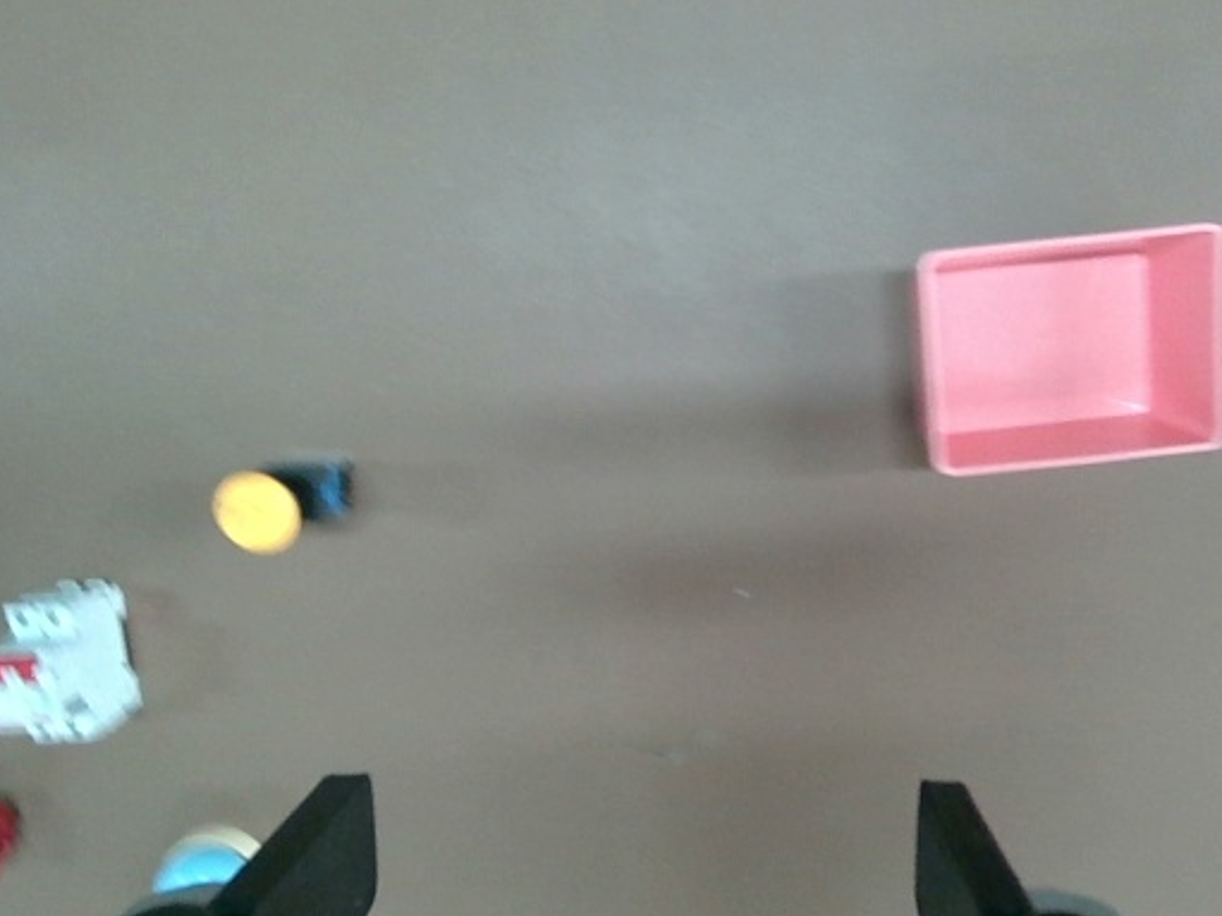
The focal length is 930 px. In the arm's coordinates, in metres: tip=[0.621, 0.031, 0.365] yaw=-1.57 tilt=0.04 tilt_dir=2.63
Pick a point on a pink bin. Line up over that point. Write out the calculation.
Pink bin: at (1074, 350)
Spot straight below the gripper: (703, 475)
Error right in the image ≈ 0.207 m
Error up in the image ≈ 0.068 m
Image right, in the arm's axes = (cos(yaw), sin(yaw)) = (cos(-1.57), sin(-1.57)) = (0.001, -1.000)
Image up, in the arm's axes = (-sin(yaw), cos(yaw)) = (1.000, 0.001)
Move = error right × image right + error up × image up = 0.207 × (0.001, -1.000) + 0.068 × (1.000, 0.001) = (0.068, -0.207) m
Target = tip + move = (0.621, 0.031) + (0.068, -0.207) = (0.689, -0.176) m
Length of the move = √(0.068² + (-0.207)²) = 0.218 m
Already lined up (within 0.02 m)? 0.218 ≥ 0.02, so no
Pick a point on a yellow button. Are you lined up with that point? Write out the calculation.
Yellow button: at (257, 510)
Spot straight below the gripper: (703, 475)
Error right in the image ≈ -0.217 m
Error up in the image ≈ -0.002 m
Image right, in the arm's axes = (cos(yaw), sin(yaw)) = (cos(-1.57), sin(-1.57)) = (0.001, -1.000)
Image up, in the arm's axes = (-sin(yaw), cos(yaw)) = (1.000, 0.001)
Move = error right × image right + error up × image up = -0.217 × (0.001, -1.000) + (-0.002) × (1.000, 0.001) = (-0.002, 0.217) m
Target = tip + move = (0.621, 0.031) + (-0.002, 0.217) = (0.619, 0.248) m
Length of the move = √((-0.002)² + 0.217²) = 0.217 m
Lined up (within 0.02 m)? 0.217 ≥ 0.02, so no
